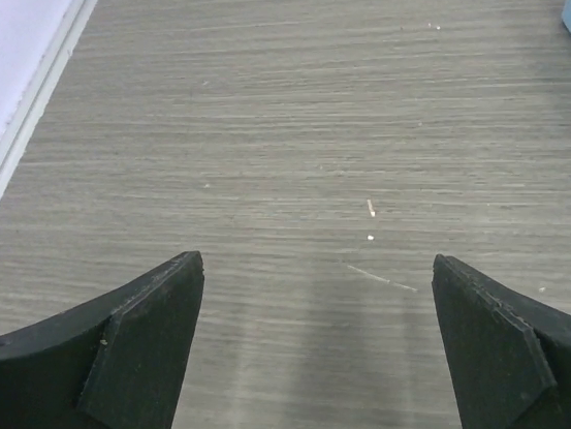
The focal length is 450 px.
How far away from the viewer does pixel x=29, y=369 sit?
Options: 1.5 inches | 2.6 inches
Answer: 2.6 inches
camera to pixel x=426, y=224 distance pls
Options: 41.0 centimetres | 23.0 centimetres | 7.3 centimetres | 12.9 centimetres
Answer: 23.0 centimetres
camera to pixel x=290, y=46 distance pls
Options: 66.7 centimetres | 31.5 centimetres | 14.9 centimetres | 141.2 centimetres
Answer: 31.5 centimetres
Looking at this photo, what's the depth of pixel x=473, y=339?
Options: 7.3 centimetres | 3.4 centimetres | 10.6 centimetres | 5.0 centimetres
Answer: 10.6 centimetres
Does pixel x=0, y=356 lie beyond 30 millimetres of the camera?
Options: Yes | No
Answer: Yes
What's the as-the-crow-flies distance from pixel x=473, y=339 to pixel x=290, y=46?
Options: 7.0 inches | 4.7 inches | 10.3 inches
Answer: 10.3 inches
